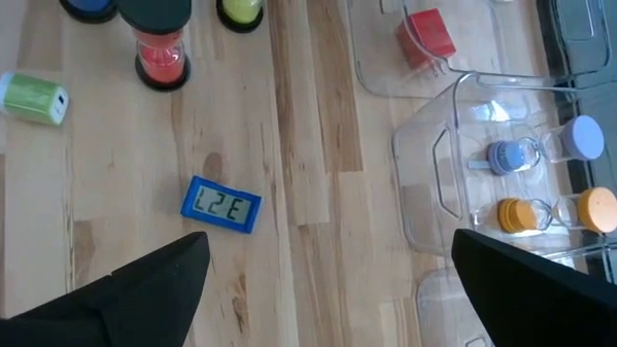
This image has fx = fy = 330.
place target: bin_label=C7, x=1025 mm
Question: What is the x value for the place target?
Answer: 1025 mm

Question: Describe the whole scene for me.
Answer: A wooden surface is seen from above, with two black gripper fingers reaching in from the bottom. Small items such as a blue digital display, a green and white plug and sand timers sit on the left. On the right are clear plastic bins, one holding a red block and another holding small containers with blue and orange lids.

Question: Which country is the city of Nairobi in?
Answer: Nairobi is in Kenya.

Question: Could you work out how far sideways the hand needs to shift to line up with the red block near (425, 32) in inches? Leave out the unit. Positive means right.
Answer: +4.8

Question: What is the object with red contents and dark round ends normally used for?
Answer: Timing a short period

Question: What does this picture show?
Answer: It shows a gripper above a wooden surface with small colorful objects on the left and clear plastic bins on the right.

